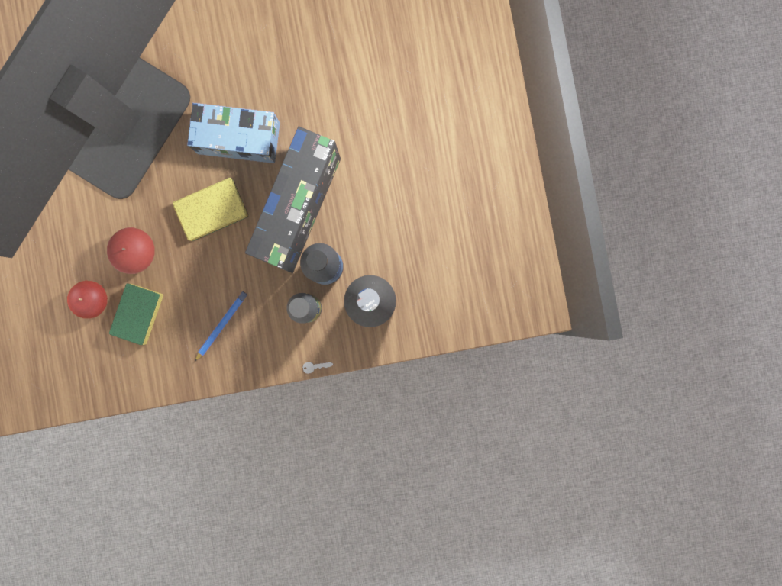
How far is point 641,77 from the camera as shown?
7.482 ft

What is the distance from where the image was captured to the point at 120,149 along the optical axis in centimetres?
152.7

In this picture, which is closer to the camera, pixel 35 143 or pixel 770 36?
pixel 35 143

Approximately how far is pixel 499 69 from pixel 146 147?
59.8cm

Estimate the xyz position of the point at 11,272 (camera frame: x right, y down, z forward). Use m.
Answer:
(-0.627, -0.033, 1.532)

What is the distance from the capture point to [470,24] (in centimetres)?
154.1

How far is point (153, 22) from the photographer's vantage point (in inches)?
56.25

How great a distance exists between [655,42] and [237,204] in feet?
4.196

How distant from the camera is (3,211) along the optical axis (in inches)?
52.29

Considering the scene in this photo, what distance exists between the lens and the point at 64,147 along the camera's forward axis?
4.572 ft

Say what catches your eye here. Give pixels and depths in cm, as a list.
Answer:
- sponge (210, 209): 150.8 cm

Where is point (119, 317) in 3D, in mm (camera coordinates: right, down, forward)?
(-440, 39, 1501)

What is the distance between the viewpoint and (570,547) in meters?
2.254

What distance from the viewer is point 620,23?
89.91 inches

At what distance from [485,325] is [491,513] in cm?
87.7

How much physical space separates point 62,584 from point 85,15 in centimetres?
154.1
